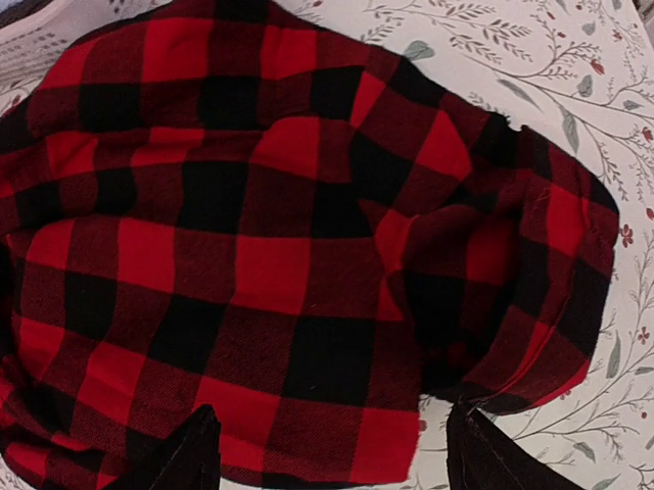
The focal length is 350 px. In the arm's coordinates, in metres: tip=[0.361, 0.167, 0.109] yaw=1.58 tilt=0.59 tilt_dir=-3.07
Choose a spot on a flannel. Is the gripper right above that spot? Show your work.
Flannel: at (262, 225)
Spot straight below the gripper: (338, 379)
Error right in the picture ~ -0.038 m
Error up in the picture ~ 0.074 m
Picture right, in the arm's axes = (cos(yaw), sin(yaw)) = (cos(1.58), sin(1.58)) = (-0.009, 1.000)
Picture up, in the arm's axes = (-sin(yaw), cos(yaw)) = (-1.000, -0.009)
Move = error right * picture right + error up * picture up = -0.038 * (-0.009, 1.000) + 0.074 * (-1.000, -0.009) = (-0.074, -0.039) m
New position = tip + move = (0.361, 0.167) + (-0.074, -0.039) = (0.287, 0.128) m
Distance to move = sqrt((-0.074)**2 + (-0.039)**2) = 0.084 m
Lined up (within 0.02 m)? 0.084 >= 0.02, so no
